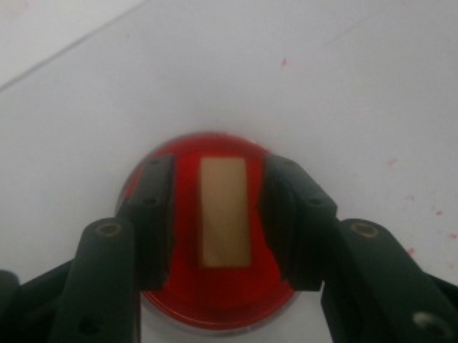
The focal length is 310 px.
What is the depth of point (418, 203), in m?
0.145
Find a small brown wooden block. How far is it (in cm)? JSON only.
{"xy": [225, 250], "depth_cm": 9.4}
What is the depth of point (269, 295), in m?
0.114
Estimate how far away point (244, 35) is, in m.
0.167
